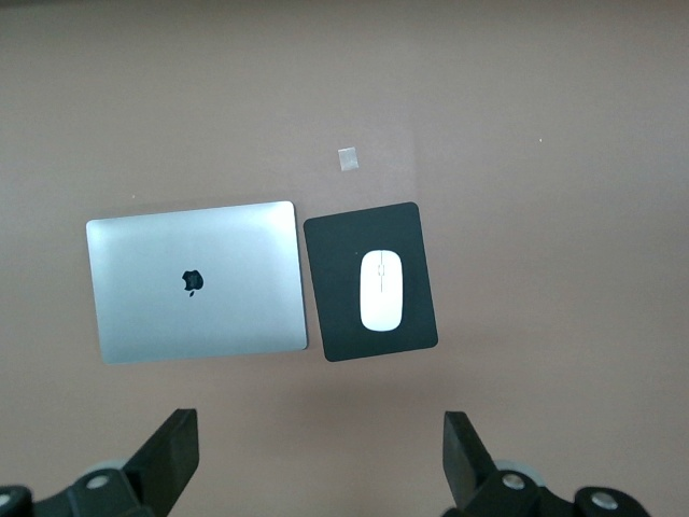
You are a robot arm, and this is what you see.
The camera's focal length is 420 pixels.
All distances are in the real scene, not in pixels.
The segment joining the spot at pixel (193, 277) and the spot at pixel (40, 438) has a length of 0.35 m.
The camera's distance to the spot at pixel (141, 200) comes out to 0.60 m.
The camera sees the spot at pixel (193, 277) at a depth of 0.59 m.
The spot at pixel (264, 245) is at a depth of 0.58 m.
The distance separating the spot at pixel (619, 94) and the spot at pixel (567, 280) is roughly 0.26 m.
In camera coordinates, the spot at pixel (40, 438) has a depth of 0.63 m.
